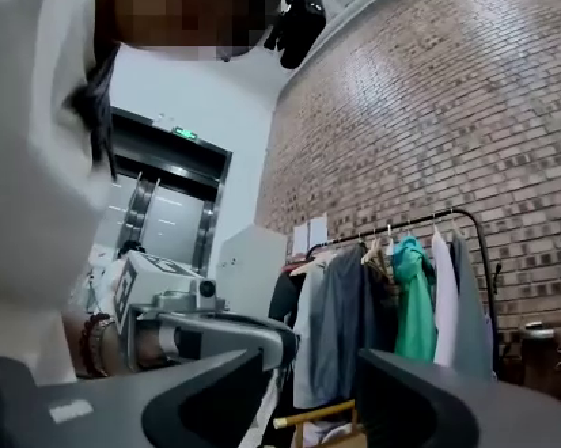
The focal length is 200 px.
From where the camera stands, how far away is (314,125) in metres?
2.112

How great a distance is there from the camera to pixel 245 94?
306.5cm

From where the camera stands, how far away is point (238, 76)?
310.2 cm

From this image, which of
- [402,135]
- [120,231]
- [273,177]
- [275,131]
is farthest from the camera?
[275,131]

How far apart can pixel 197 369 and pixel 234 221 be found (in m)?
2.480

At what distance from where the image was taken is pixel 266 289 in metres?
1.742

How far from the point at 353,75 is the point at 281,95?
1.765m

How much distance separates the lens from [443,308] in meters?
0.429

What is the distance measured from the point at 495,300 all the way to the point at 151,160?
3.007 m

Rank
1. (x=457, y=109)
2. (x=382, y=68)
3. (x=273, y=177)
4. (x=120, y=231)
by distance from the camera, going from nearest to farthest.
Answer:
(x=457, y=109) < (x=382, y=68) < (x=120, y=231) < (x=273, y=177)

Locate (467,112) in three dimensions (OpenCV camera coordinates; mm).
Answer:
(1000, -679, 824)

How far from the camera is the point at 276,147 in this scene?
276.3cm

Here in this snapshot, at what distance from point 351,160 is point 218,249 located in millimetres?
1656

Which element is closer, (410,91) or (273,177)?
(410,91)

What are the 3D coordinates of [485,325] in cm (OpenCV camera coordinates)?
(49.2, 23.1, 31.2)

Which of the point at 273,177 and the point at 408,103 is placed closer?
the point at 408,103

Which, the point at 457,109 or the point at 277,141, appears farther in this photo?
the point at 277,141

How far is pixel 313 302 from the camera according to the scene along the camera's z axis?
822mm

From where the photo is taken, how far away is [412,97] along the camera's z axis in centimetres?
117.4

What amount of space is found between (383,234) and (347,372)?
66.7 cm

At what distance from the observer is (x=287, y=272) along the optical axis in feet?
3.692

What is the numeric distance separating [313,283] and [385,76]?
5.801ft

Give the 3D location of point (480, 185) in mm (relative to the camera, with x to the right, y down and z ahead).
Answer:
(927, -224, 717)
